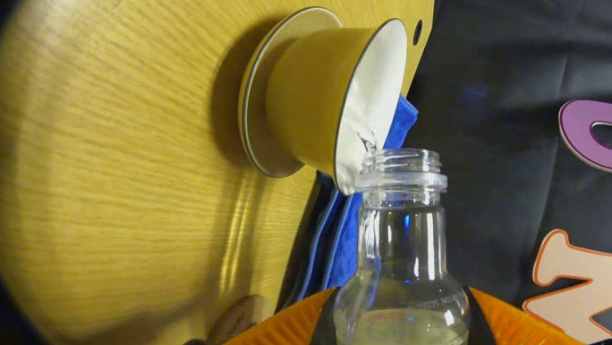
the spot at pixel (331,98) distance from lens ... 10.4 centimetres
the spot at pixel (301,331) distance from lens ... 9.8 centimetres
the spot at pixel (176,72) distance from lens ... 10.2 centimetres
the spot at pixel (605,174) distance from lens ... 33.6 centimetres
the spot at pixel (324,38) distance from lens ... 11.5 centimetres
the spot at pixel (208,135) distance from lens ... 13.3 centimetres
